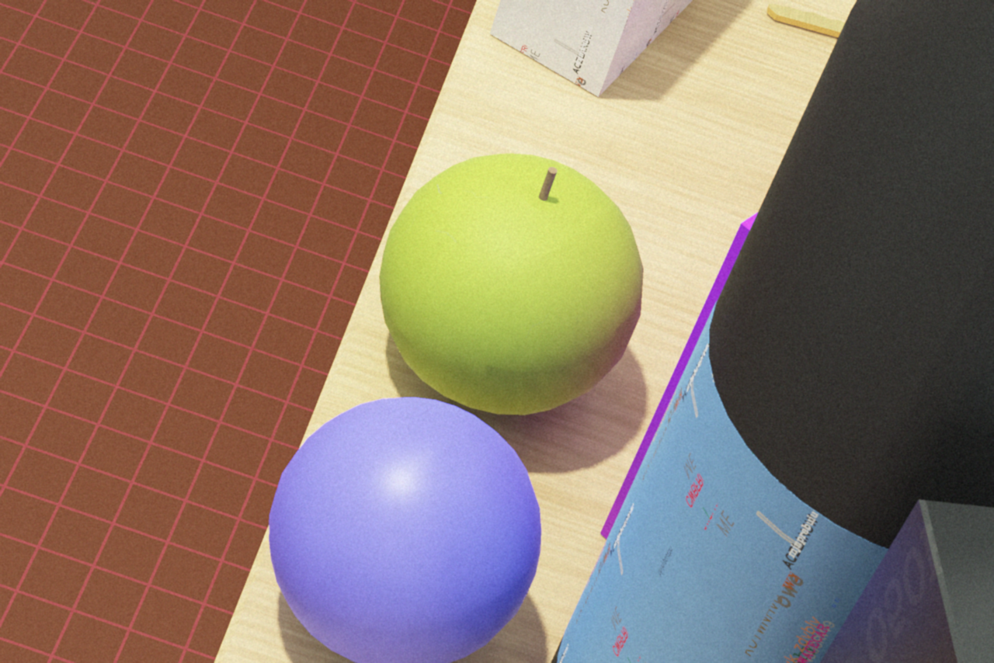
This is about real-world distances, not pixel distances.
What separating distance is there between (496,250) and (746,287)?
16.8 cm

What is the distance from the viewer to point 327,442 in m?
0.546

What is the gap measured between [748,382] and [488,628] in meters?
0.137

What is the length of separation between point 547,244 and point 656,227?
0.391 ft

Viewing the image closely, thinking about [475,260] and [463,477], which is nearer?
[463,477]

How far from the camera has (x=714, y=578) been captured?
0.459 meters

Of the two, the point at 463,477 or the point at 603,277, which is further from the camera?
the point at 603,277

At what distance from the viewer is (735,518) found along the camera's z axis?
0.448 metres

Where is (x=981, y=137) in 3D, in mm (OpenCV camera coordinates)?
(79, -32, 376)

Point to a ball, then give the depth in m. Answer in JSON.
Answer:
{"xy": [404, 532], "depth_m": 0.529}

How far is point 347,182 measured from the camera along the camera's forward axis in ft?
6.842

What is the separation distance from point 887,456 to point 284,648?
0.207 meters

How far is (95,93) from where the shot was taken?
208.2 centimetres

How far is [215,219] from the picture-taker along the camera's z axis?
2012mm

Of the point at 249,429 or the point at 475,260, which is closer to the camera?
the point at 475,260

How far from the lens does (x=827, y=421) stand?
419 mm

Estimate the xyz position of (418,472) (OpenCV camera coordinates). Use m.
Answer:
(-0.018, 0.033, 0.533)

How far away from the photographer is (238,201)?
203.4 centimetres
